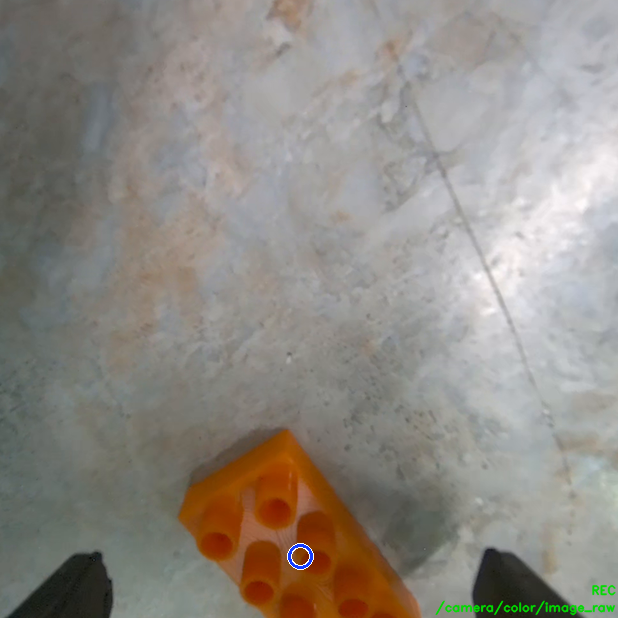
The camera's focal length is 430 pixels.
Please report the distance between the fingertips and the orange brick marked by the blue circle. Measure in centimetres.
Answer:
0.4 cm.
